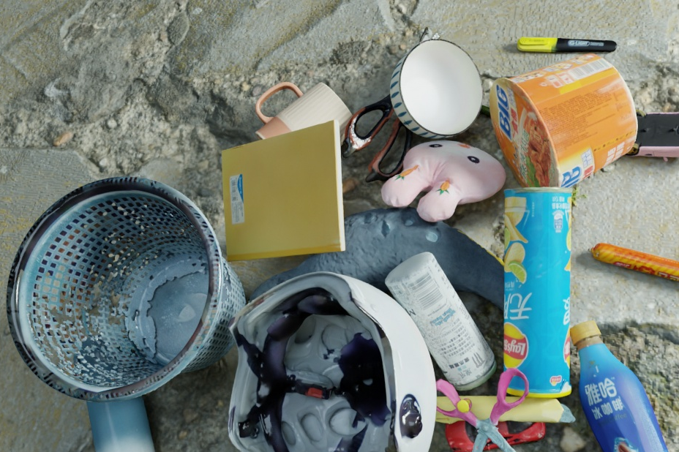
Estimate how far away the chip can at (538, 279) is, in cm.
69.4
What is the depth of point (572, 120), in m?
0.701
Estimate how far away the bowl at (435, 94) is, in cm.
82.7
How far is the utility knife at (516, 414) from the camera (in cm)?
69.4
